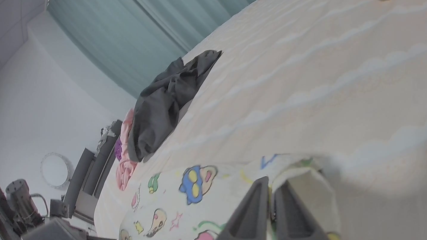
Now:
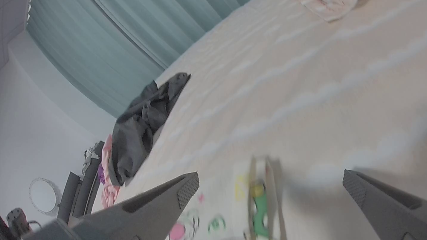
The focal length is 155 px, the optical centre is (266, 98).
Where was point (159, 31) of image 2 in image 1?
[184, 13]
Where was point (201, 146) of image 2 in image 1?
[245, 116]
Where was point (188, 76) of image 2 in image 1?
[219, 52]
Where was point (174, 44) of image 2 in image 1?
[198, 26]
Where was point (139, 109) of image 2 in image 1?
[165, 83]
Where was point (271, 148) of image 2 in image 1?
[341, 114]
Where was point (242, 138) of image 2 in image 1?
[301, 105]
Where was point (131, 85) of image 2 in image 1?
[153, 66]
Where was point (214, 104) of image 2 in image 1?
[257, 75]
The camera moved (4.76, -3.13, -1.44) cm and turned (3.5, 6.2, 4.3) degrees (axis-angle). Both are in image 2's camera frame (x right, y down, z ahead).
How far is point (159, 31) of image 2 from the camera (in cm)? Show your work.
In image 1: (184, 13)
Lens distortion: too large to triangulate
Depth by eye ~ 123.9 cm
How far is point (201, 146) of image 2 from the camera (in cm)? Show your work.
In image 1: (245, 116)
Lens distortion: too large to triangulate
Depth by eye ~ 21.2 cm
